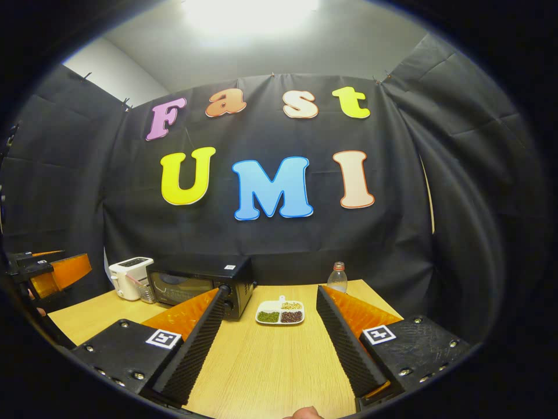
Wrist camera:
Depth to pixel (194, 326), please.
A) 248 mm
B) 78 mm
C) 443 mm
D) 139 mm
B
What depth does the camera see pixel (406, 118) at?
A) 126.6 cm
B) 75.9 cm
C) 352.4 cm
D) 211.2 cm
B
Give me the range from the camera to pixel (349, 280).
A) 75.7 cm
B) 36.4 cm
A
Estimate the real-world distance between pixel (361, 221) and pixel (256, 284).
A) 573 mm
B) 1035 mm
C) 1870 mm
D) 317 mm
A
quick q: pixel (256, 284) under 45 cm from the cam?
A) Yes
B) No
B
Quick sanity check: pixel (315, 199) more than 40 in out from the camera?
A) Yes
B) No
B
